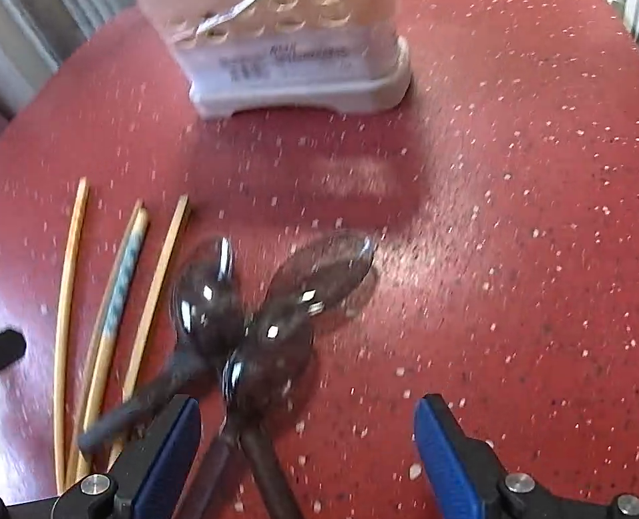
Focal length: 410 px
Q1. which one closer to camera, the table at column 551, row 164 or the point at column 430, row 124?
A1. the table at column 551, row 164

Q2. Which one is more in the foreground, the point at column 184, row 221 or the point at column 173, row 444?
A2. the point at column 173, row 444

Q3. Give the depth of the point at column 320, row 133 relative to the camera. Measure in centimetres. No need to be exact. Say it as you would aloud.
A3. twenty-four centimetres

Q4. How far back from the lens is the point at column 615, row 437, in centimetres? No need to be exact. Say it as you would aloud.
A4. twelve centimetres

